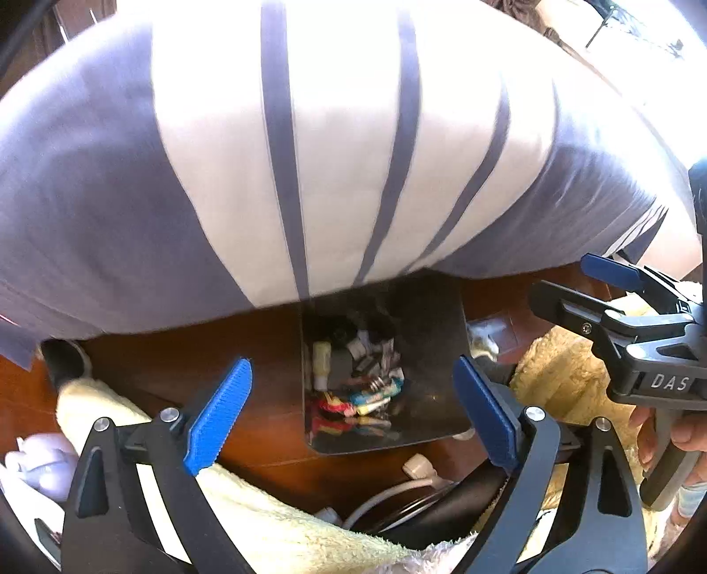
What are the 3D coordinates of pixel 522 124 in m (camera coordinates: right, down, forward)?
(0.089, -0.085, 0.105)

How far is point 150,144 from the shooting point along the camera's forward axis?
7.3cm

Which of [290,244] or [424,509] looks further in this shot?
[424,509]

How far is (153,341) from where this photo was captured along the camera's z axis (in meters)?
0.413

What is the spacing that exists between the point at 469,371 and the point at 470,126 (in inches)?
4.32

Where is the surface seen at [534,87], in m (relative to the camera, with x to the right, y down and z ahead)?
(0.099, -0.109, 0.095)

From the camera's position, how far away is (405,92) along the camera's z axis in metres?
0.089

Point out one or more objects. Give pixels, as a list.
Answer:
- clear bin (433, 353)
- pale yellow fluffy rug (274, 521)
- dark brown wooden floor (230, 353)

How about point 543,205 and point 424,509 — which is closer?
point 543,205

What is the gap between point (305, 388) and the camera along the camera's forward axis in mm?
262

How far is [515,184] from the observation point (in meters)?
0.143

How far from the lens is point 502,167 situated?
128 mm

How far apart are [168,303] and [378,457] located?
423 mm

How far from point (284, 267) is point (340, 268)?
0.156ft

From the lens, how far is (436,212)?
16.3 centimetres

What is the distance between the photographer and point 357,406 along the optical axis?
437mm

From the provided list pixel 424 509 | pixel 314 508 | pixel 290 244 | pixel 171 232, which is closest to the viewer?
pixel 171 232

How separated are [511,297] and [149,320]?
712 millimetres
